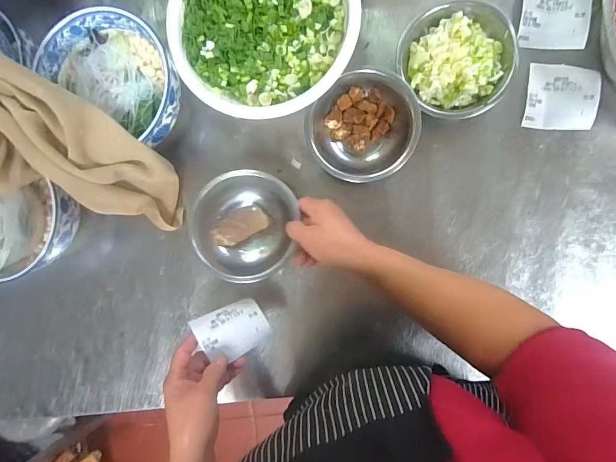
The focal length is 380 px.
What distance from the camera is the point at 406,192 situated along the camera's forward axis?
47.2 cm

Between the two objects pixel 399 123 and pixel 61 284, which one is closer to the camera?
pixel 399 123

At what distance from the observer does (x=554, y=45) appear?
1.435 feet

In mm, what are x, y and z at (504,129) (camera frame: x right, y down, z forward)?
(238, -122, 451)

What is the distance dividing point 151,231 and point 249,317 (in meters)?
0.193

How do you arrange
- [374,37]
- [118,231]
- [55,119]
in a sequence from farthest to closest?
[118,231]
[374,37]
[55,119]

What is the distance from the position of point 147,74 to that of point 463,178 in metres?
0.400

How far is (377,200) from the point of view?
48.8 cm

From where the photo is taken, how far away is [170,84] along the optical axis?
44.2cm

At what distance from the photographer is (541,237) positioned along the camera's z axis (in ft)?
1.473

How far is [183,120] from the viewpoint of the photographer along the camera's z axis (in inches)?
20.95

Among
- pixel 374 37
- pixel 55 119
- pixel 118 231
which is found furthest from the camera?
pixel 118 231

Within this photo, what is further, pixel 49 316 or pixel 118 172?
pixel 49 316

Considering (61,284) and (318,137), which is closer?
(318,137)

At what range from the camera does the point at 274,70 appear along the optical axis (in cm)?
46.2

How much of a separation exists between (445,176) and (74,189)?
17.43 inches

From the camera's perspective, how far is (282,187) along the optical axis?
0.448m

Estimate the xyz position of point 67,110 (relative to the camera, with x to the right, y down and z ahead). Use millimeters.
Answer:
(-252, -126, 405)

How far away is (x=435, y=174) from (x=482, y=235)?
9.4 centimetres

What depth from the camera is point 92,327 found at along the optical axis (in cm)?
53.6

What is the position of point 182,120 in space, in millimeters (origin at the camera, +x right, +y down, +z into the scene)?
(-174, -153, 532)

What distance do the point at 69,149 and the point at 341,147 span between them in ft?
1.012

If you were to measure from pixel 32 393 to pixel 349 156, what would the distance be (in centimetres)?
55.8
